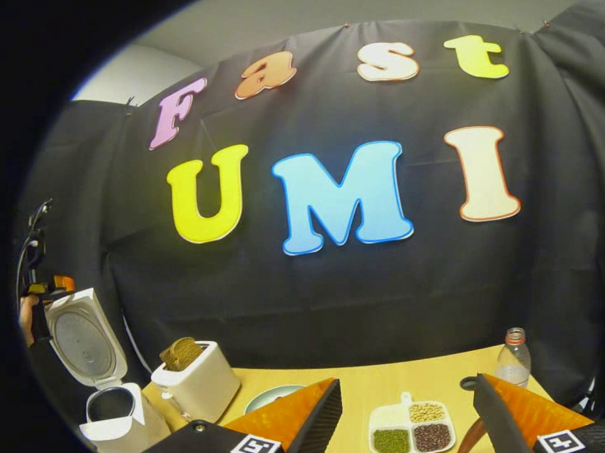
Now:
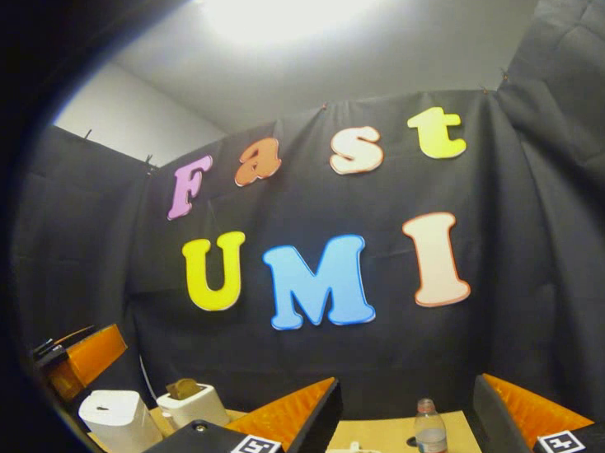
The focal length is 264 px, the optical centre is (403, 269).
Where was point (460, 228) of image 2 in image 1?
[508, 143]
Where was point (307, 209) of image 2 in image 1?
[329, 115]
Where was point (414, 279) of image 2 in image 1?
[459, 191]
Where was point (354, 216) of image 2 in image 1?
[387, 124]
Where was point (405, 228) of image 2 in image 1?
[448, 138]
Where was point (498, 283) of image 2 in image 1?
[543, 207]
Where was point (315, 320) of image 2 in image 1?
[339, 240]
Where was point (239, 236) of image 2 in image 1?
[240, 150]
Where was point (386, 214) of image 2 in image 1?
[424, 124]
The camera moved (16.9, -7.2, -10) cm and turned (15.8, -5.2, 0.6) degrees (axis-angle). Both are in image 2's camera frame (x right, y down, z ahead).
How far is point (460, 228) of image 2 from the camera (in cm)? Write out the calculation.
Same point in image 1: (508, 143)
Lens distortion: too large to triangulate
Depth ≈ 77.2 cm
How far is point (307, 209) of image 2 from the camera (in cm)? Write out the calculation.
Same point in image 1: (329, 115)
Lens distortion: too large to triangulate
Depth ≈ 80.7 cm
